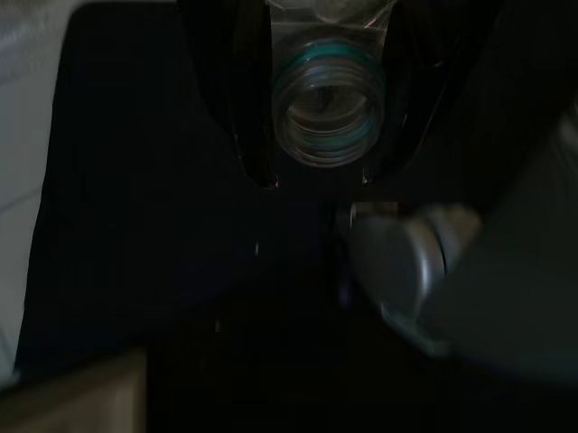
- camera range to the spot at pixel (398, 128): 0.08 m.
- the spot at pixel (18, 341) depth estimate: 0.59 m.
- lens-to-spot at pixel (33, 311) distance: 0.61 m.
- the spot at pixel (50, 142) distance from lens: 0.66 m.
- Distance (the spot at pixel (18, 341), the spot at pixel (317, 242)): 0.51 m.
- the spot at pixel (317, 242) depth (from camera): 0.62 m.
